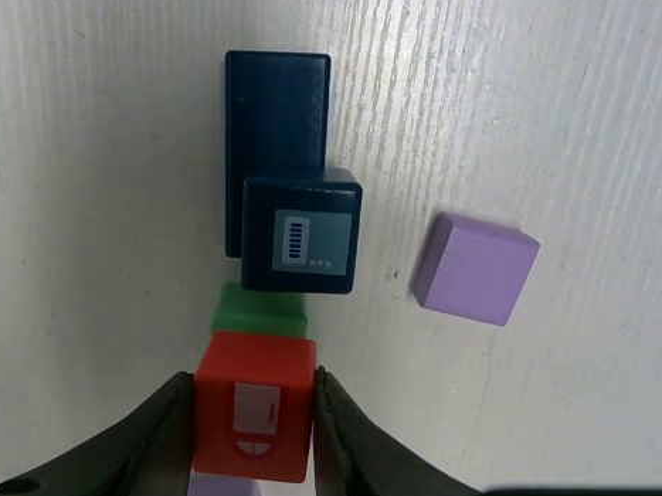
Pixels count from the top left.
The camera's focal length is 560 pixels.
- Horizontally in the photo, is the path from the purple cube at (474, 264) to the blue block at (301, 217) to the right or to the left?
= left
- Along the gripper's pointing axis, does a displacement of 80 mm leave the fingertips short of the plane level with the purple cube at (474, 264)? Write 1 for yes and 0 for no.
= 0
